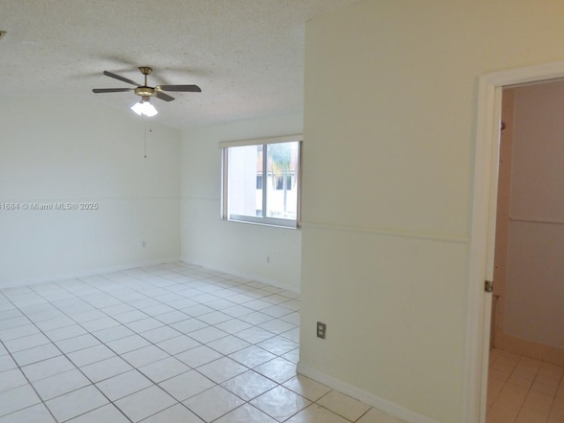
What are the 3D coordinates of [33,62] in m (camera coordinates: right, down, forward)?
(-2.38, -1.43, 3.41)

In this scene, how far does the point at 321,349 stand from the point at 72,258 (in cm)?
432

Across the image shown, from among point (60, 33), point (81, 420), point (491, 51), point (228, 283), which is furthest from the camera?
point (228, 283)

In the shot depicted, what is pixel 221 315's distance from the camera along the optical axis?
3870 millimetres

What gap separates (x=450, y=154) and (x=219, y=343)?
243cm

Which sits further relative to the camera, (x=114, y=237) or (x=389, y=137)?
(x=114, y=237)

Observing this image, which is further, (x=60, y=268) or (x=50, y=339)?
(x=60, y=268)

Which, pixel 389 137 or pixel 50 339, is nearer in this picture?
pixel 389 137

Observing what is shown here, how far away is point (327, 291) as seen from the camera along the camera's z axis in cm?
251

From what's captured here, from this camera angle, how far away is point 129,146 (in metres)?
5.76

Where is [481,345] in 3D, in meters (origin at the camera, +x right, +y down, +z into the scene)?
(1.06, 0.71, 1.91)

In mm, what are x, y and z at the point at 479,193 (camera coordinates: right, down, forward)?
(1018, -92, 1849)

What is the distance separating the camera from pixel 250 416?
2.19 m

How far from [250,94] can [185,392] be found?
3060 mm

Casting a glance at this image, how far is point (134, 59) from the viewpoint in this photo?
328 centimetres

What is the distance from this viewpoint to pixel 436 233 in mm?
2005

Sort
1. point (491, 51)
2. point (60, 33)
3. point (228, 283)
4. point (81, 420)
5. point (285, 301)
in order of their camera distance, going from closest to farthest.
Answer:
point (491, 51), point (81, 420), point (60, 33), point (285, 301), point (228, 283)

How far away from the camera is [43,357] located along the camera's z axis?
2889 millimetres

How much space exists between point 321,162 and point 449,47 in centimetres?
101

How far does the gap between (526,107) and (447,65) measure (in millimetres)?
1514

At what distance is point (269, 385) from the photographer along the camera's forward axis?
8.30 feet

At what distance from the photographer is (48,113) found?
4919mm

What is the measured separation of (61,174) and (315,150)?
423 cm
